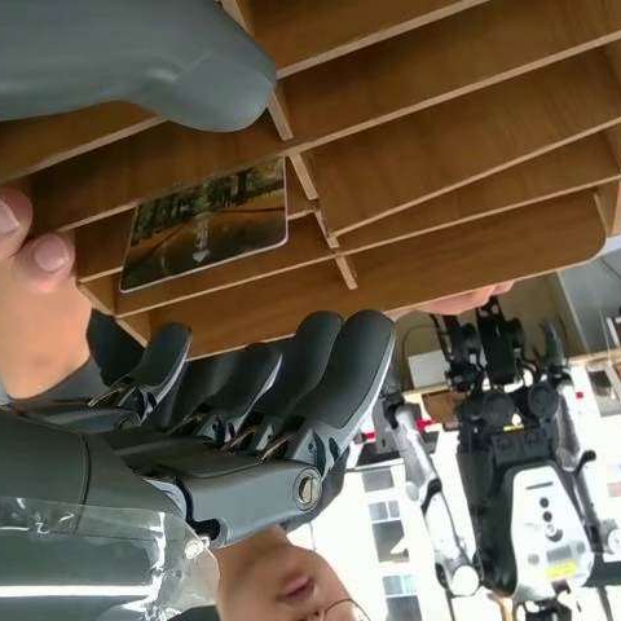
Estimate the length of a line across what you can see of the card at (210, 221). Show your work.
Actual size ≈ 5.2 cm
Edges: (127, 248), (286, 198)
Apparent size = √((286 - 127)² + (248 - 198)²) = 167 px
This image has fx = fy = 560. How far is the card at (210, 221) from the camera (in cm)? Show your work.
Distance from the camera = focal length × actual size / apparent size = 560 × 5.2 / 167 = 17.4 cm
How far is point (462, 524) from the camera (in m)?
1.830
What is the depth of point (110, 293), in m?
0.222
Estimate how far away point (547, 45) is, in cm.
14.9
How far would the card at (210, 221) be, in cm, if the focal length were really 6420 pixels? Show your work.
Distance from the camera = focal length × actual size / apparent size = 6420 × 5.2 / 167 = 199.9 cm
